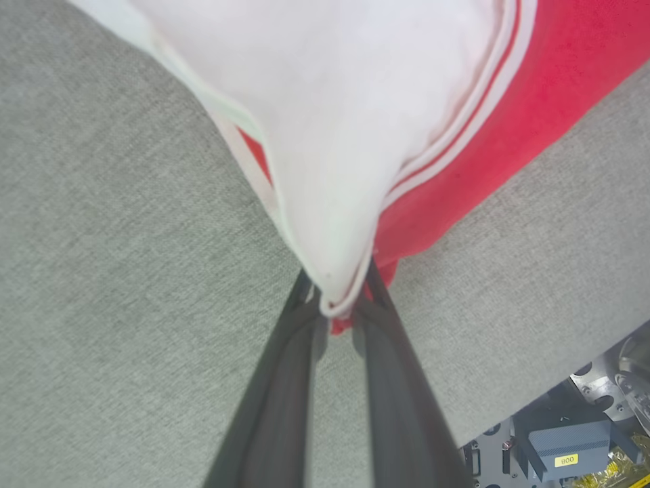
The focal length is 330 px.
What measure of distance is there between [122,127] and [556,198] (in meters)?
0.166

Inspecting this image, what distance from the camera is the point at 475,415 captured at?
16.6cm

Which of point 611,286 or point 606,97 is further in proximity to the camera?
point 611,286

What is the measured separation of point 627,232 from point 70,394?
25.3cm

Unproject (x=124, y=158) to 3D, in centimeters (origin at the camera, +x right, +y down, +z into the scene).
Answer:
(-7.0, -3.0, 12.1)

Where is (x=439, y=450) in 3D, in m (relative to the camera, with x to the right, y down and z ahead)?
(0.018, 0.033, 0.051)

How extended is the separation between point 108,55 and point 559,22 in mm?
153

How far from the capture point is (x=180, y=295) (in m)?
0.135

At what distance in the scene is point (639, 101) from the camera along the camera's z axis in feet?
0.370

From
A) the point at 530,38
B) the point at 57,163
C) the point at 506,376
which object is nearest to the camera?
the point at 530,38

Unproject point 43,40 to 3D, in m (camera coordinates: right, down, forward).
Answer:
(-0.095, -0.069, 0.113)

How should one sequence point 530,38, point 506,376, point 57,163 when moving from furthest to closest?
point 506,376 > point 57,163 > point 530,38

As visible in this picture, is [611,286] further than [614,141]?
Yes

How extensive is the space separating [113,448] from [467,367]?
168 mm

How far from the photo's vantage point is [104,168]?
0.401 ft

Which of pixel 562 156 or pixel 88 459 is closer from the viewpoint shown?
pixel 562 156

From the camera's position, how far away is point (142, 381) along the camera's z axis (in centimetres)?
14.6

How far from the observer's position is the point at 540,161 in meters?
0.120

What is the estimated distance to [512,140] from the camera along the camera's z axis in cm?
11.3

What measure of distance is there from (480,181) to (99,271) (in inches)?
5.86

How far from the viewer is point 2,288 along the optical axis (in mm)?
136

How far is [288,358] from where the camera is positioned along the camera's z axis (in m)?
0.068

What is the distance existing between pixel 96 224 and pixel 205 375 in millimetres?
74
